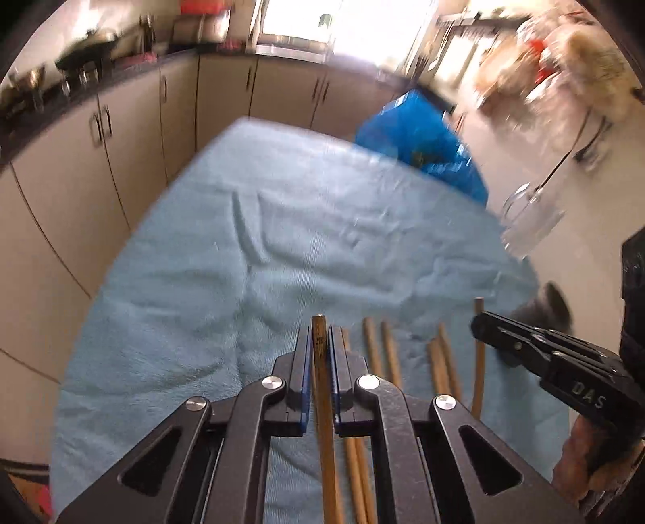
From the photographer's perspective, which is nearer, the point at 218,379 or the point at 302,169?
the point at 218,379

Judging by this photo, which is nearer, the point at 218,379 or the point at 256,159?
the point at 218,379

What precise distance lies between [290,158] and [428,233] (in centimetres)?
24.4

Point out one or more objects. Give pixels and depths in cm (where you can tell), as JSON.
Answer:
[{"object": "clear glass", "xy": [527, 222]}, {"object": "blue towel", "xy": [242, 249], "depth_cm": 23.7}]

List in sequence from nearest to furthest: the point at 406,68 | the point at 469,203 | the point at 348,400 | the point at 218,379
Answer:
1. the point at 348,400
2. the point at 218,379
3. the point at 469,203
4. the point at 406,68

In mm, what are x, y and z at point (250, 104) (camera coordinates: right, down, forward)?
(-392, -929, 1124)

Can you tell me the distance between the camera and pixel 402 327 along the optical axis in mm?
236

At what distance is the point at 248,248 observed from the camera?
24.0cm

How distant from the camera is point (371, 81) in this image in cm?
99.1

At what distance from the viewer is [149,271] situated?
192 millimetres

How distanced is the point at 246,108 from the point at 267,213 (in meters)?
1.271

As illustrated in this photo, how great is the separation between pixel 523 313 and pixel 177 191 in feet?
1.482

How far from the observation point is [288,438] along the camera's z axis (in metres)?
0.151

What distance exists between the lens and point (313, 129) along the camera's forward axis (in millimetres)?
1242

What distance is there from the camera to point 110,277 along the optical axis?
0.173 m

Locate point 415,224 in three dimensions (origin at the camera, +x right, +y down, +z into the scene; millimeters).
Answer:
(142, -68, 348)

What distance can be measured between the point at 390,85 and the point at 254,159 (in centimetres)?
114.0

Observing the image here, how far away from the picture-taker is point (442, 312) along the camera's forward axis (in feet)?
0.862
